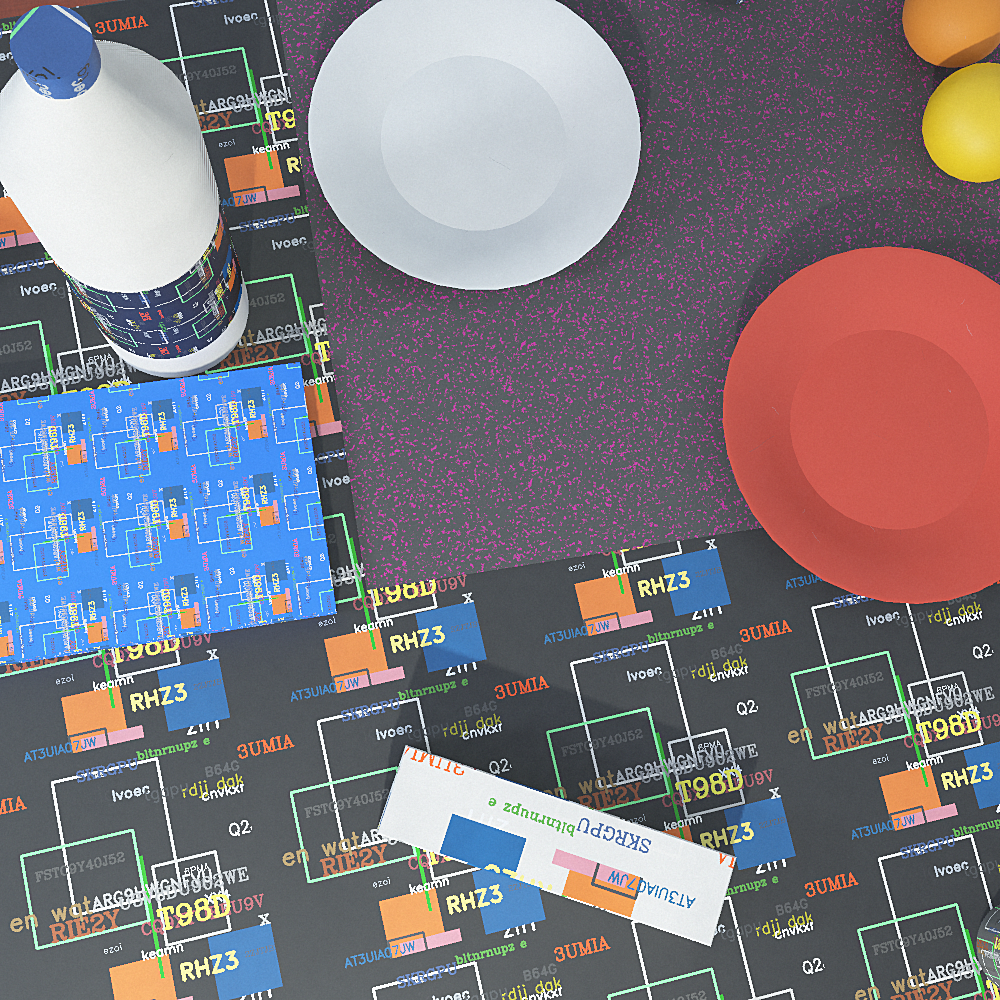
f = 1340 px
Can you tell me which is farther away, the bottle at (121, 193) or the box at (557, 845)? I think the box.
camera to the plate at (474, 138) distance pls Around 83.4 cm.
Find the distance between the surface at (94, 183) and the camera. Depth: 54.8 cm.
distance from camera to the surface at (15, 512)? Depth: 75.9 cm.
